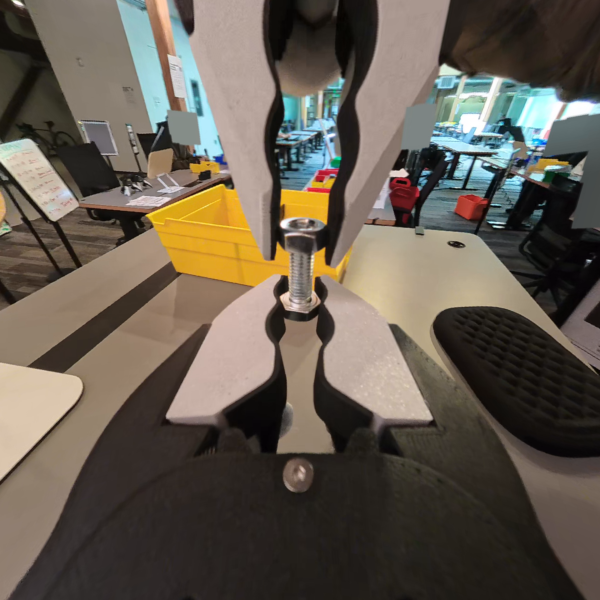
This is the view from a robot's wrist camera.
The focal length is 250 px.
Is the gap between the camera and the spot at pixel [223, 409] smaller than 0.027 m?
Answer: No
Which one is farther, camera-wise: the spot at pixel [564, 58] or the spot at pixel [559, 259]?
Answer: spot at pixel [559, 259]
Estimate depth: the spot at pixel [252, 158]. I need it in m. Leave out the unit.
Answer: 0.08
